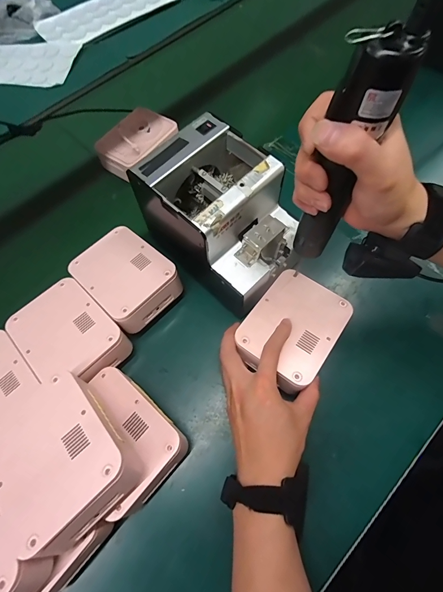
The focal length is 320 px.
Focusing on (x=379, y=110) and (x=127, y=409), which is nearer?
(x=379, y=110)

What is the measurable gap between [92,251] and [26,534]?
11.98 inches

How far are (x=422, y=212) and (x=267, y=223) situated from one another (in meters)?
0.155

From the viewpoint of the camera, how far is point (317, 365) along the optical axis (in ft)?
1.140

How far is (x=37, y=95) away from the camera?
0.661 m

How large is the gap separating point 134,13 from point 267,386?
91.3cm

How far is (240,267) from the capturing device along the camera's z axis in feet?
1.236

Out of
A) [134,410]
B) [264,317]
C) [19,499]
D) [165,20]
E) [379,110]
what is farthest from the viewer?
[165,20]

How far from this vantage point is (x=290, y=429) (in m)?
0.308

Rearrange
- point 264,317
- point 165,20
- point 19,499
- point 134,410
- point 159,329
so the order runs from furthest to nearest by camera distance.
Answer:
point 165,20 > point 159,329 > point 264,317 > point 134,410 > point 19,499

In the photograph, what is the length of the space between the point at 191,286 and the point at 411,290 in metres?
0.297

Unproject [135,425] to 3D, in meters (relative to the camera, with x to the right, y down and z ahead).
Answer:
(-0.089, 0.134, 0.332)

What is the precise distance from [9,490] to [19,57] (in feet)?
2.869

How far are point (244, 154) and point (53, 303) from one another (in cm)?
29.4

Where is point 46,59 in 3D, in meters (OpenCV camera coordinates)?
(-0.384, -0.518, 0.702)

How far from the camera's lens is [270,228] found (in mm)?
363

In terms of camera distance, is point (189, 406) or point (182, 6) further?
point (182, 6)

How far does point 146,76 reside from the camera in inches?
28.52

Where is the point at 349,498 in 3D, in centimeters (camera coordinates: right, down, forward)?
(13.8, 21.8, 34.6)

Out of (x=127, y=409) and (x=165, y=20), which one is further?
(x=165, y=20)

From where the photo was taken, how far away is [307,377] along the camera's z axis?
0.341 metres

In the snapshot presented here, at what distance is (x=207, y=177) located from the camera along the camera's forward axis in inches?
14.11

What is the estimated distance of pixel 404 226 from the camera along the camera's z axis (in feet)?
0.866
